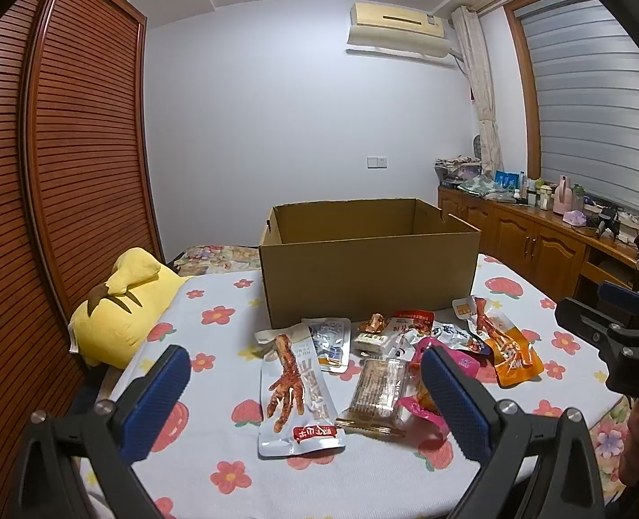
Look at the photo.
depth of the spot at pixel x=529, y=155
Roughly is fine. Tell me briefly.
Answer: Looks like 1.5 metres.
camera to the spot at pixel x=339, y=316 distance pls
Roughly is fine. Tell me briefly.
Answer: I'd estimate 0.4 metres.
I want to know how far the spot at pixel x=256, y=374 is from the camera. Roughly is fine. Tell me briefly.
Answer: 0.3 metres, roughly.
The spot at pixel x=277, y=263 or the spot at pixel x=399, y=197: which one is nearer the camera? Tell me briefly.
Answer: It looks like the spot at pixel x=277, y=263 is nearer.
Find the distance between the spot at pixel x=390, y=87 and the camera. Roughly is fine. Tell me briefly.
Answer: Estimated at 1.9 metres.
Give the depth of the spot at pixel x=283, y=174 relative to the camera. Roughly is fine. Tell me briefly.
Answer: 2.1 metres.
